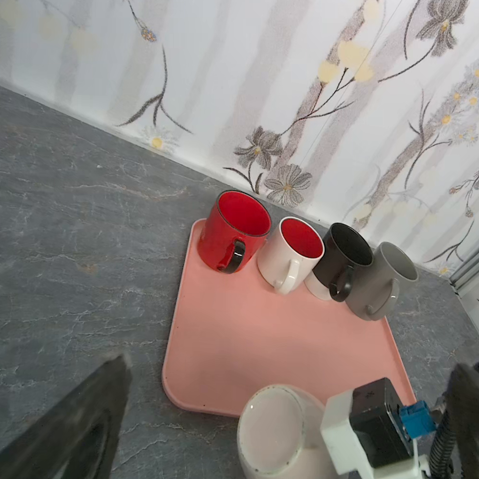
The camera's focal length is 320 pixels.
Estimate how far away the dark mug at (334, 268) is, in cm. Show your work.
True size: about 12.7 cm
Opposite edges: (316, 297), (359, 233)
Size in the image = sqrt((359 - 316)^2 + (297 - 233)^2) = 77 px
Distance = focal length * true size / size in the image = 320 * 12.7 / 77 = 52.8 cm
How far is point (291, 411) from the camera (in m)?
0.246
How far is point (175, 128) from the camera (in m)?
0.629
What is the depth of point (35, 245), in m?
0.363
